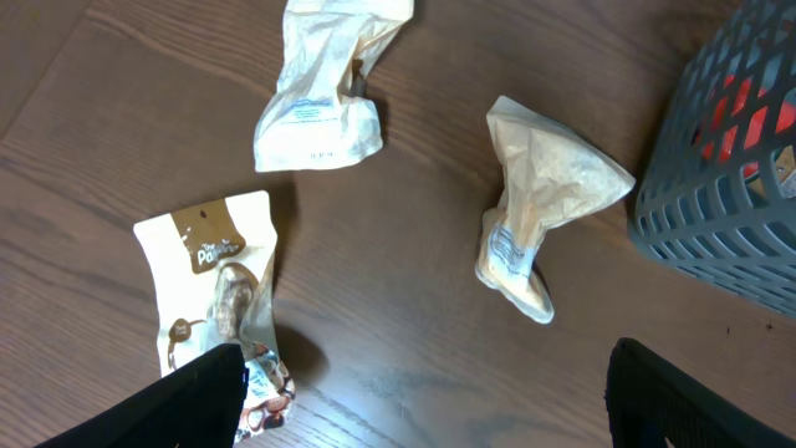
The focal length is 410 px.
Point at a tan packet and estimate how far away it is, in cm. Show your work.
Position in the image: (208, 243)
Opposite edges: (160, 333), (270, 312)
Apparent span = sqrt((270 - 160)^2 + (333 - 312)^2) = 112 px
Physical span: about 10.9 cm
Distance from the camera = focal length * physical span / apparent span = 410 * 10.9 / 112 = 39.9 cm
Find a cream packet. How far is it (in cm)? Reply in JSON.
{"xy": [565, 181], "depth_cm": 37.5}
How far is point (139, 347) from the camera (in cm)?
39.4
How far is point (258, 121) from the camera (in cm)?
43.4
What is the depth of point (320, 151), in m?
0.39
